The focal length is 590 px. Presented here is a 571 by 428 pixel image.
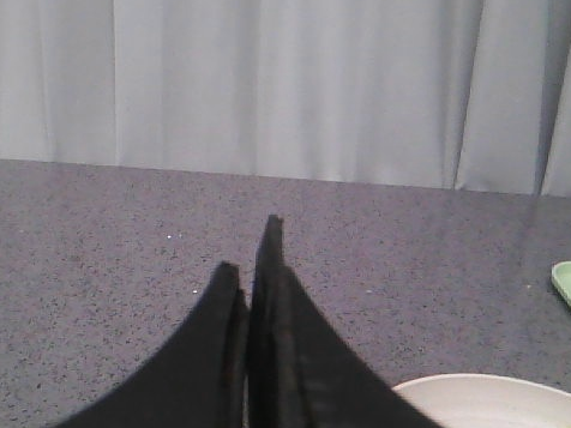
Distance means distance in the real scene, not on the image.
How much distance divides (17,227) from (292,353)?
1.930 ft

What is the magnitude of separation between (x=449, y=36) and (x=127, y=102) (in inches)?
15.90

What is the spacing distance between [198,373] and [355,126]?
690 mm

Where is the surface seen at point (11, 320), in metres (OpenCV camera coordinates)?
(-0.217, 0.084, 0.466)

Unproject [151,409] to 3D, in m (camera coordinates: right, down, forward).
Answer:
(-0.015, 0.022, 0.069)

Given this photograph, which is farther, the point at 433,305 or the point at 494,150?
the point at 494,150

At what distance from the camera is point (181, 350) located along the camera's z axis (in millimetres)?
86

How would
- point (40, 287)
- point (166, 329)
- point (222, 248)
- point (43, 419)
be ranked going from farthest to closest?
point (222, 248)
point (40, 287)
point (166, 329)
point (43, 419)

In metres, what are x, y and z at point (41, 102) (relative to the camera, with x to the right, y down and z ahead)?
(-0.315, -0.144, 0.741)

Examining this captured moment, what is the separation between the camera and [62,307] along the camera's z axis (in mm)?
487

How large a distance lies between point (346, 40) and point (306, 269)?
298 millimetres

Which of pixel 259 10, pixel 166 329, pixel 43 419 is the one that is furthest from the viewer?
pixel 259 10

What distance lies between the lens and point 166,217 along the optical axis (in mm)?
647

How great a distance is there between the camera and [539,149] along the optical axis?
0.755 metres

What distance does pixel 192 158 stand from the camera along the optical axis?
2.540 ft

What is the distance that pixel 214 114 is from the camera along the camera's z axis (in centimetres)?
74.7

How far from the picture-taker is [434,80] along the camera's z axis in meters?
0.718

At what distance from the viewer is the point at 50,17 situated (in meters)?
0.695

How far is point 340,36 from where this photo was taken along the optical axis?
700 mm

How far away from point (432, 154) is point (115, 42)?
1.388 feet

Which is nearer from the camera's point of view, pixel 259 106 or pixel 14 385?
pixel 14 385

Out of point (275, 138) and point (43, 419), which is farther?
point (275, 138)

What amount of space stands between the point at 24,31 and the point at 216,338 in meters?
0.729
